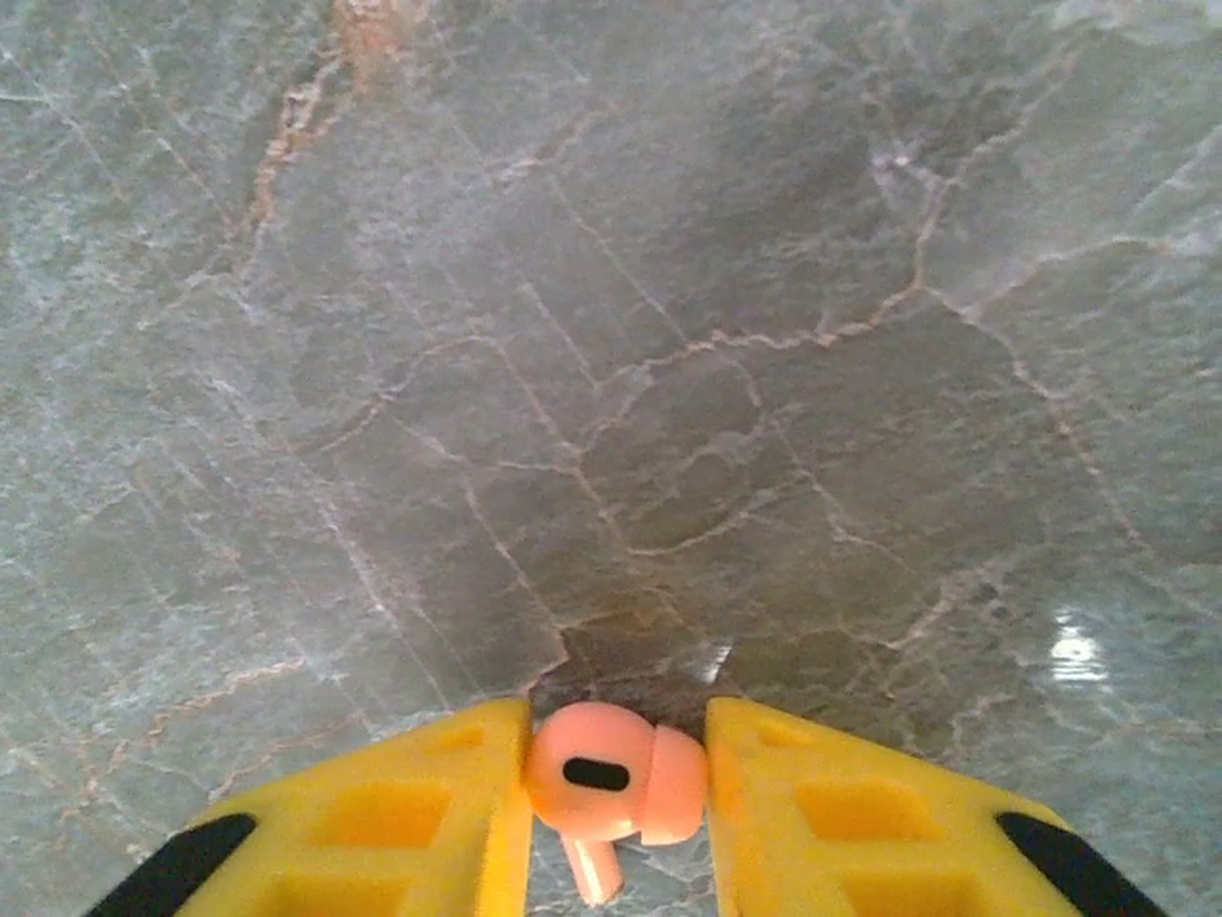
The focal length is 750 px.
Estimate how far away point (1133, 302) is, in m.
0.065
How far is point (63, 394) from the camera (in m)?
0.103
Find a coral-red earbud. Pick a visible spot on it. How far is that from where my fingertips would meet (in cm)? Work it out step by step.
Where the fingertips would meet: at (621, 733), depth: about 9.3 cm
Coral-red earbud: at (608, 774), depth: about 8.6 cm
Ahead = object depth - fingertip depth = 8.6 - 9.3 = -0.7 cm
Right of the fingertips: about -0.2 cm
Down from the fingertips: about 0.2 cm
Total distance = sqrt(ahead^2 + right^2 + down^2) = sqrt((-0.7)^2 + (-0.2)^2 + 0.2^2) = 0.8 cm
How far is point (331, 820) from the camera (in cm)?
6.6
